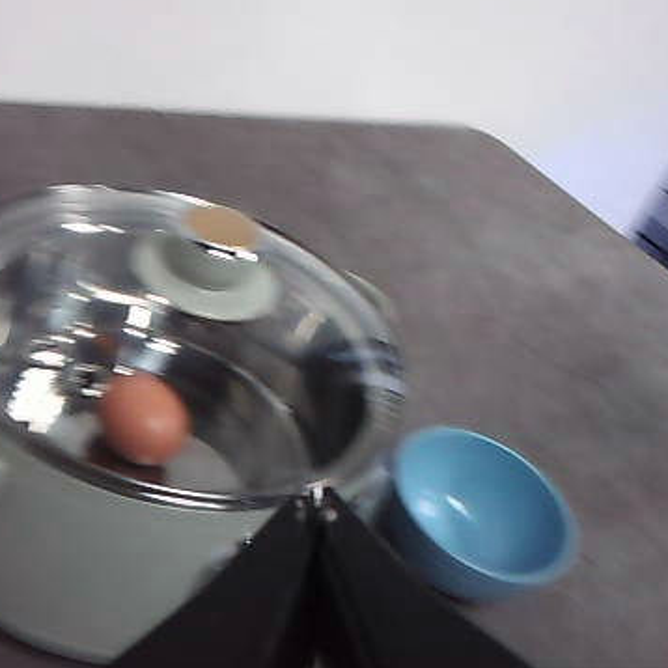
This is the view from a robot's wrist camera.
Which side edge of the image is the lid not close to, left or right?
right
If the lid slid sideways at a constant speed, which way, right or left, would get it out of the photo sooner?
left
